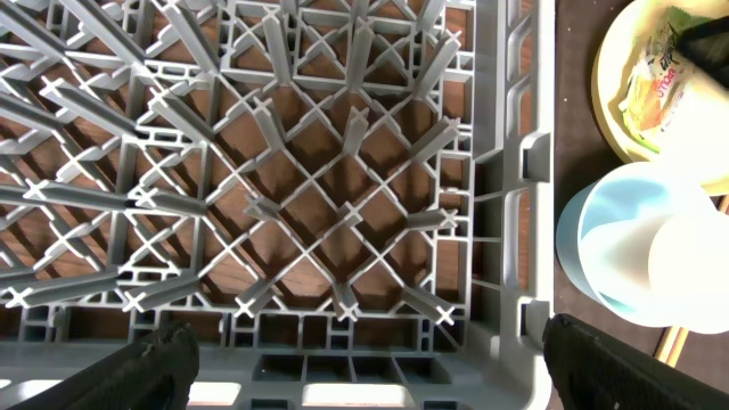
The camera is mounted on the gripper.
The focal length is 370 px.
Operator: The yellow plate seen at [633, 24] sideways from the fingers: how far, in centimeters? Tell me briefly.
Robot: Probably 23.2 cm right.
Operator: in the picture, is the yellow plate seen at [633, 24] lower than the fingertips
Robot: No.
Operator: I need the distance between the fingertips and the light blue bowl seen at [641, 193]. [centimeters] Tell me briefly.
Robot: Approximately 30.1 cm.
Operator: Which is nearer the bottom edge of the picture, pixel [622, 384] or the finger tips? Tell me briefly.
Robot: Pixel [622, 384] is closer to the bottom edge than the finger tips.
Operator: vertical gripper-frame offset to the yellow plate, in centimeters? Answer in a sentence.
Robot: That's 7.4 cm up, gripper frame.
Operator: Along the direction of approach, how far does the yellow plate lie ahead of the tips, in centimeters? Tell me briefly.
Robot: 28.6 cm ahead.
